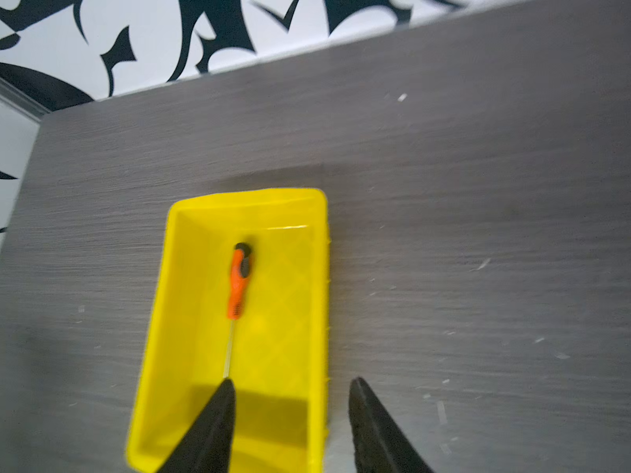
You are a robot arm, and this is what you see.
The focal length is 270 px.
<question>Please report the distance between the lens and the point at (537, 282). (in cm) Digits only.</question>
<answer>26.0</answer>
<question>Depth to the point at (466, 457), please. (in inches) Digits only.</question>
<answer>9.4</answer>
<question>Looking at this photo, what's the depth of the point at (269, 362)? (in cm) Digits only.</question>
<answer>29.4</answer>
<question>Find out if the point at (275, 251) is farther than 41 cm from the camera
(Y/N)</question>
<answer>N</answer>
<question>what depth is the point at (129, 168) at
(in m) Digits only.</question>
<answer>0.439</answer>
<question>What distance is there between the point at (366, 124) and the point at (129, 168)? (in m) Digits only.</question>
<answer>0.401</answer>
